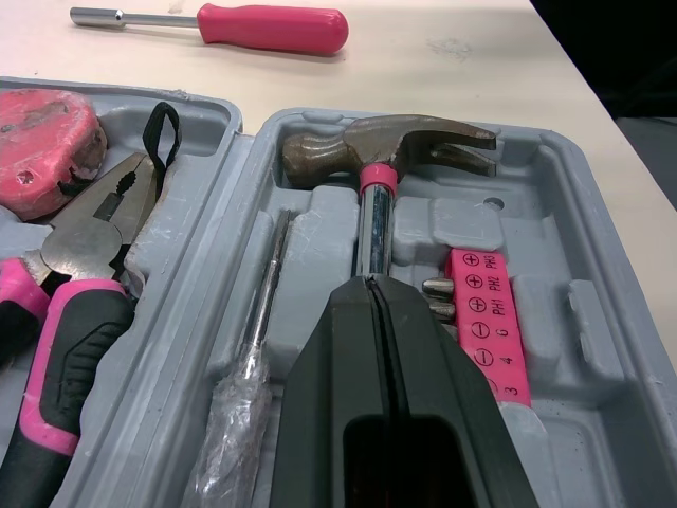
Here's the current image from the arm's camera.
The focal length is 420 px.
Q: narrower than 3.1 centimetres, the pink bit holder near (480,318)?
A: Yes
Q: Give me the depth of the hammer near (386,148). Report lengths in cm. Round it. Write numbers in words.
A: Fourteen centimetres
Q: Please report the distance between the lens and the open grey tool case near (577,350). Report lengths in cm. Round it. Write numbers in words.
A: Eleven centimetres
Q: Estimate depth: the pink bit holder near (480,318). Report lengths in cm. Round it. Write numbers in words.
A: Eleven centimetres
